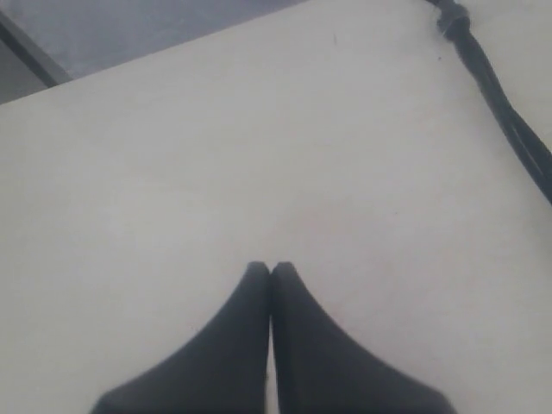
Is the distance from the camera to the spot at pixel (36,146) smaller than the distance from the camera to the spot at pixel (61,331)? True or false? false
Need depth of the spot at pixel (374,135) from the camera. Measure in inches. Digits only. 16.3
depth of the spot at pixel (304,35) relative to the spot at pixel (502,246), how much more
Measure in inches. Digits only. 7.1
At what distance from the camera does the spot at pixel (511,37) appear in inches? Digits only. 17.3
